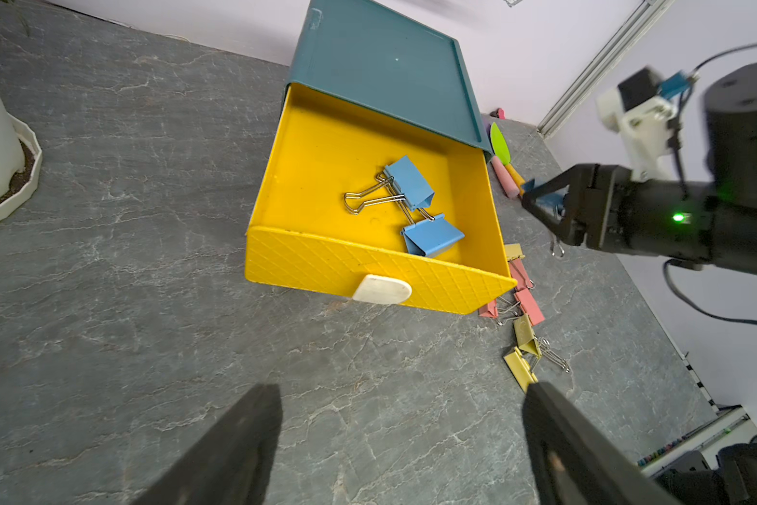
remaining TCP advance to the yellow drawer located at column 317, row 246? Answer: Estimated 99 mm.
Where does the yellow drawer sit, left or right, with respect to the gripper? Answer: From what I can see, left.
